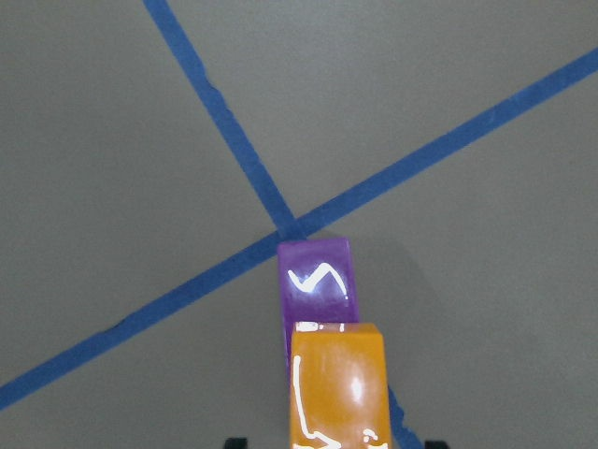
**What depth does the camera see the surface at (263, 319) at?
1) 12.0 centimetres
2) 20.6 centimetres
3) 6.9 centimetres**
2) 20.6 centimetres

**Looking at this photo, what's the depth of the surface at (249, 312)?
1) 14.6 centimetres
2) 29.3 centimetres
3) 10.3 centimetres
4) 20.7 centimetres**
4) 20.7 centimetres

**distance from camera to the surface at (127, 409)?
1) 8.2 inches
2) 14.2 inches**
1) 8.2 inches

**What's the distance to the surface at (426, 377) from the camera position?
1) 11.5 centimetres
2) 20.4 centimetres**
2) 20.4 centimetres

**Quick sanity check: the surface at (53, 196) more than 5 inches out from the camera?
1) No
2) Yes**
2) Yes

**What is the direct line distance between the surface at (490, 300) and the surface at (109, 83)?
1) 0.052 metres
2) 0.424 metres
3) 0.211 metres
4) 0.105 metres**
3) 0.211 metres

